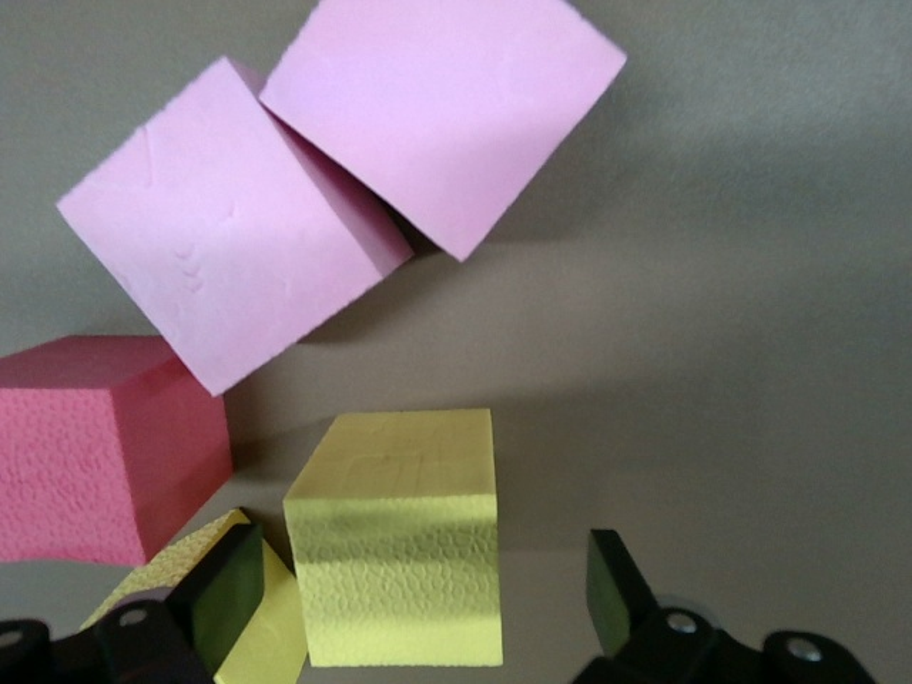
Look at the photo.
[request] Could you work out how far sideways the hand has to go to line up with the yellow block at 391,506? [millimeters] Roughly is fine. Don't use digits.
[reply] left by nine millimetres
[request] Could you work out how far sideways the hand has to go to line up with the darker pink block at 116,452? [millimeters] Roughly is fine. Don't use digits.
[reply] left by ninety millimetres
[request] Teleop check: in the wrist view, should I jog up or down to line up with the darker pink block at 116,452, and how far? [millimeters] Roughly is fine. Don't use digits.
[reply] up by thirty-two millimetres
